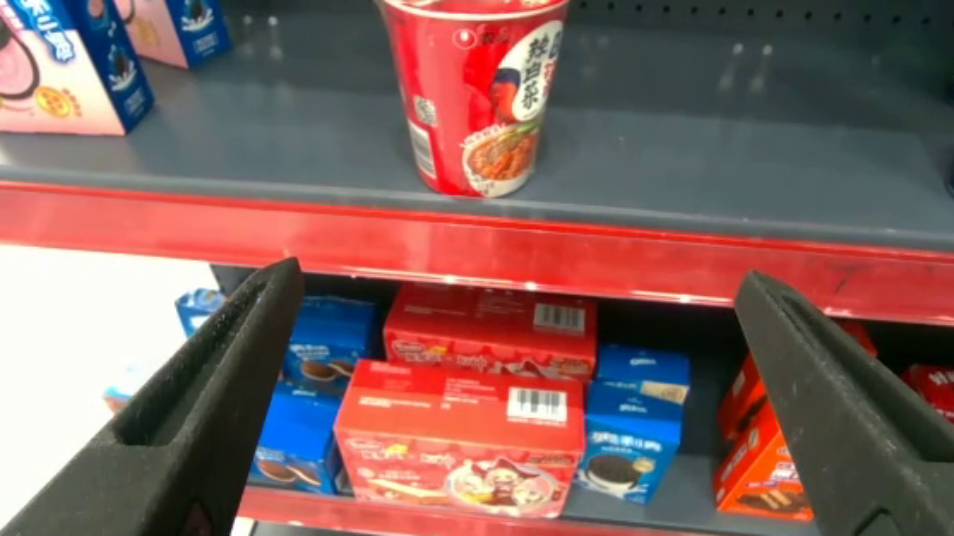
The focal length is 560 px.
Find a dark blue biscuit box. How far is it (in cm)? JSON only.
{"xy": [334, 331], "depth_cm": 65.9}
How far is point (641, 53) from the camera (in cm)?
46.0
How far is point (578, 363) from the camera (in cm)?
57.5
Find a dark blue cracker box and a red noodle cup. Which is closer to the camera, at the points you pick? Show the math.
Dark blue cracker box: at (297, 459), depth ≈ 59.9 cm
Red noodle cup: at (477, 48), depth ≈ 25.9 cm
Depths: 25.9 < 59.9
Closer: red noodle cup
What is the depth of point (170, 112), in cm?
39.0
